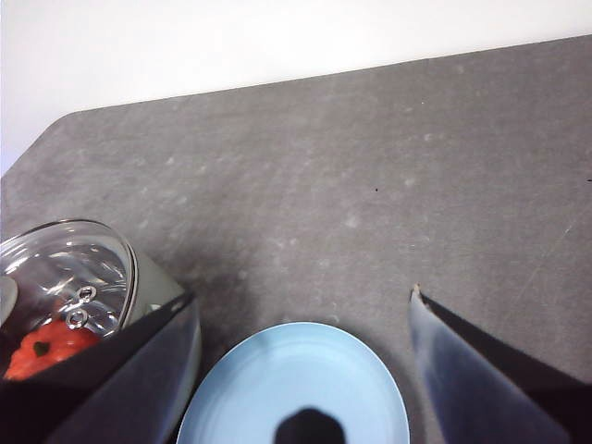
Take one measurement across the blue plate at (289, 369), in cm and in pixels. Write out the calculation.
True size ≈ 17.8 cm
Edge pixels: (202, 383), (395, 383)
Size in the image = 395 − 202 = 193 px
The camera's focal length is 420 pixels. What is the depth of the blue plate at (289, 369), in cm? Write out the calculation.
Depth = focal length × true size ÷ size in the image = 420 × 17.8 ÷ 193 = 38.7 cm
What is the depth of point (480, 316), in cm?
37.7
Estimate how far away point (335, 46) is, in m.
0.695
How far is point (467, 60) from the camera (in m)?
0.631
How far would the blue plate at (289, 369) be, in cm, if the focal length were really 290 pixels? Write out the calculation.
Depth = focal length × true size ÷ size in the image = 290 × 17.8 ÷ 193 = 26.7 cm
